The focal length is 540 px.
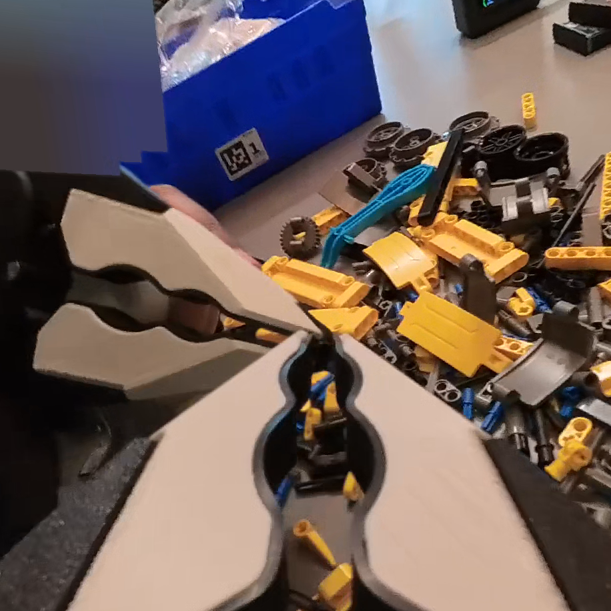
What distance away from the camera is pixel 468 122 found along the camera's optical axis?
41.3cm

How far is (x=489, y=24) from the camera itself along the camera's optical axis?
569mm

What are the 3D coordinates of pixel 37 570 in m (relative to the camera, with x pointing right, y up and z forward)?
(-0.036, -0.036, 0.069)

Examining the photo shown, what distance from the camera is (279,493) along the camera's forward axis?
0.226 meters

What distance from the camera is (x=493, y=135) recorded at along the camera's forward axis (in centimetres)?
36.8

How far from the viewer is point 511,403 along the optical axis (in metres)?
0.211

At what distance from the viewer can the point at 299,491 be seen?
22.8cm

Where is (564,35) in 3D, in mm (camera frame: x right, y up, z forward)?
(215, 215, 470)

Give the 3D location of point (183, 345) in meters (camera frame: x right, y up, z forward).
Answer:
(-0.036, -0.013, 0.165)

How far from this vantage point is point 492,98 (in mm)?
460

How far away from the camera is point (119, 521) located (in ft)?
0.253

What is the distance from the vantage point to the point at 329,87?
0.496 m
